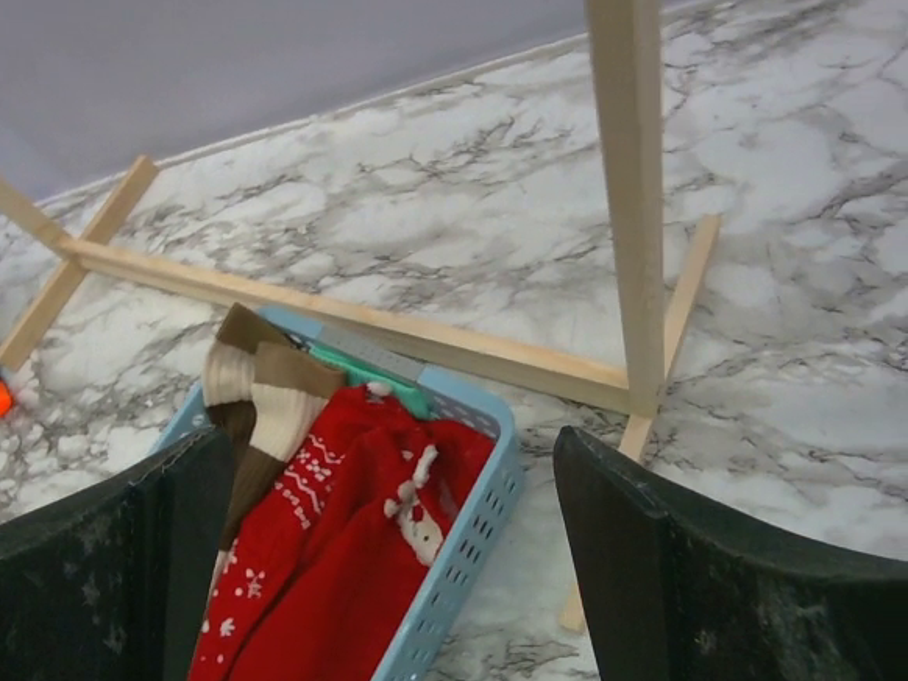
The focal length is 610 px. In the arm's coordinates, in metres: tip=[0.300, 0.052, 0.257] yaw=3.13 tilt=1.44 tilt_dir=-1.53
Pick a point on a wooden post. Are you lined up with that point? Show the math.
Wooden post: pixel (621, 11)
Going straight down, the gripper lands at: (558, 612)
Offset right in the image ≈ 0.073 m
Offset up in the image ≈ 0.085 m
Image right, in the arm's axes = (cos(yaw), sin(yaw)) = (cos(3.13), sin(3.13)) = (-1.000, 0.012)
Image up, in the arm's axes = (-sin(yaw), cos(yaw)) = (-0.012, -1.000)
Move = offset right × image right + offset up × image up = 0.073 × (-1.000, 0.012) + 0.085 × (-0.012, -1.000) = (-0.074, -0.084) m
New position = tip + move = (0.300, 0.052) + (-0.074, -0.084) = (0.226, -0.032) m
Length of the move = √((-0.074)² + (-0.084)²) = 0.112 m
Lined up (within 0.02 m)? 0.112 ≥ 0.02, so no
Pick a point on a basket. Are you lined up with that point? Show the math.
Basket: pixel (459, 401)
Going straight down, the gripper lands at: (558, 612)
Offset right in the image ≈ -0.026 m
Offset up in the image ≈ 0.095 m
Image right, in the arm's axes = (cos(yaw), sin(yaw)) = (cos(3.13), sin(3.13)) = (-1.000, 0.012)
Image up, in the arm's axes = (-sin(yaw), cos(yaw)) = (-0.012, -1.000)
Move = offset right × image right + offset up × image up = -0.026 × (-1.000, 0.012) + 0.095 × (-0.012, -1.000) = (0.025, -0.095) m
New position = tip + move = (0.300, 0.052) + (0.025, -0.095) = (0.325, -0.043) m
Length of the move = √(0.025² + (-0.095)²) = 0.098 m
Lined up (within 0.02 m)? 0.098 ≥ 0.02, so no
